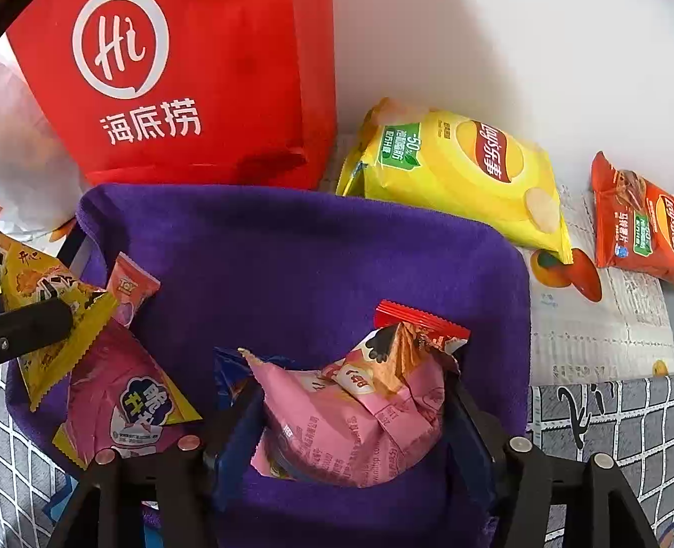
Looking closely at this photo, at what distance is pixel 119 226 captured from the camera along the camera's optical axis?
216 millimetres

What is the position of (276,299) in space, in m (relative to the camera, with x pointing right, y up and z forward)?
(-0.037, -0.015, 0.188)

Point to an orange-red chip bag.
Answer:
(644, 228)

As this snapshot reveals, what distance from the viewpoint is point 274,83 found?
5.28 inches

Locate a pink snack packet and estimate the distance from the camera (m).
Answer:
[349,428], 0.087 m

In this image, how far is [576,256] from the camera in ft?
0.698

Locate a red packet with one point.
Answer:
(419, 320)

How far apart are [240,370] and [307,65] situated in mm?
168

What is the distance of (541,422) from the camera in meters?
0.140

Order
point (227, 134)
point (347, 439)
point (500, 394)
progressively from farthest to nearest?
point (227, 134) → point (500, 394) → point (347, 439)

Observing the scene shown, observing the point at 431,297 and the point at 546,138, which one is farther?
the point at 546,138

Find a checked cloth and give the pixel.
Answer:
(624,428)

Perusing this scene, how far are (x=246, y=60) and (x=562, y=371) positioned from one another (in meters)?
0.264

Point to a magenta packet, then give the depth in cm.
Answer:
(124, 403), 10.5 cm

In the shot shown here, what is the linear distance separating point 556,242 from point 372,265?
0.145 metres

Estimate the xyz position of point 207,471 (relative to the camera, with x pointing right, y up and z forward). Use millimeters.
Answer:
(-35, -50, 62)

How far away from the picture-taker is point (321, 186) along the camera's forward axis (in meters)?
0.234

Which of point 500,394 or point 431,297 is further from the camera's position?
point 431,297

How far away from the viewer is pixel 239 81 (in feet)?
0.439

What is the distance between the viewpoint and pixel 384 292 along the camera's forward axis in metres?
0.187

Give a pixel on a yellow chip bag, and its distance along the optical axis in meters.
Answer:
(464,178), 0.192 meters

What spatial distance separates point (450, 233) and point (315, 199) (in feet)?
0.282

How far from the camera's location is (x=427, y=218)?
181 mm
